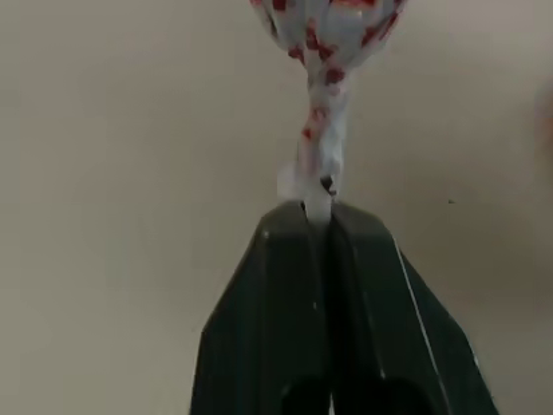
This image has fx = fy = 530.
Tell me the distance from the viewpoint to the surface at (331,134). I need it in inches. I'd say 3.6 inches.
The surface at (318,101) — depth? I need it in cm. 9.2 centimeters, roughly.
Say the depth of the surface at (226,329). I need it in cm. Around 6.3 centimeters.
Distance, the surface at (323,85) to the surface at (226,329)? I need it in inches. Just about 1.9 inches.
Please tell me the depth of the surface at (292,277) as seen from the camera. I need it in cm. 6.7 centimeters, roughly.
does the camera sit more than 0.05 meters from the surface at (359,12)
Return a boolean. true
